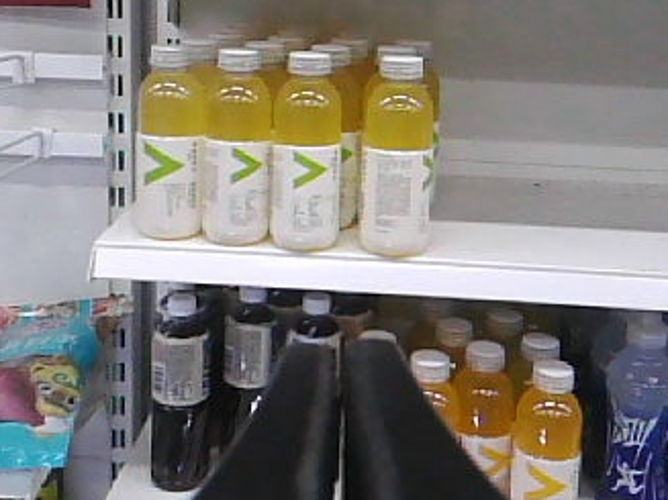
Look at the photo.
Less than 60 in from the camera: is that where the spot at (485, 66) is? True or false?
True.
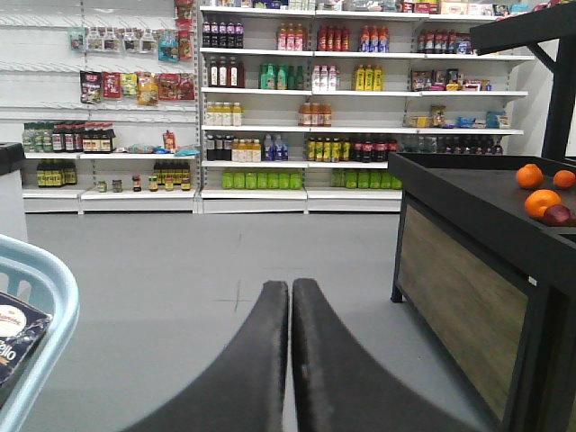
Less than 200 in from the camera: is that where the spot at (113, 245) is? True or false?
True.
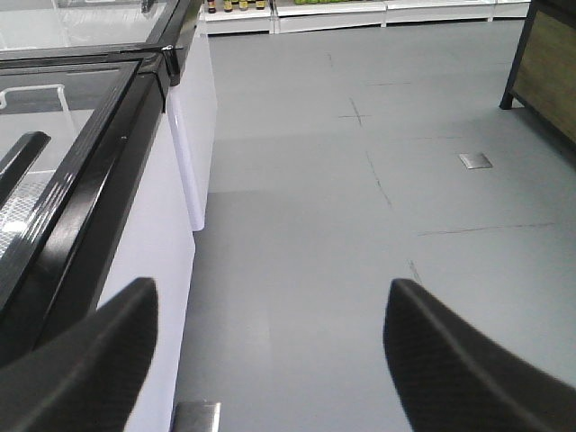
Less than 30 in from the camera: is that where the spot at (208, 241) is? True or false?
False.
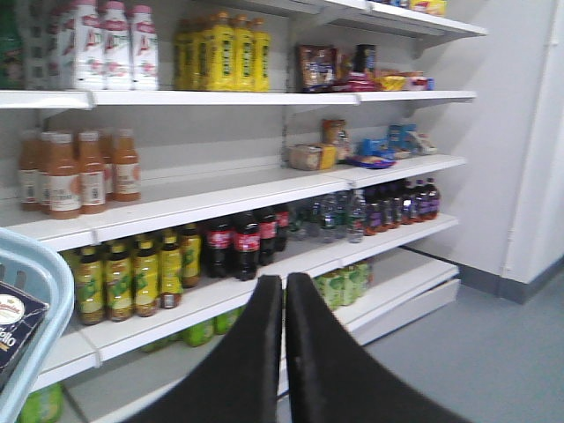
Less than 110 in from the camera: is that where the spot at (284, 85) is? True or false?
True.
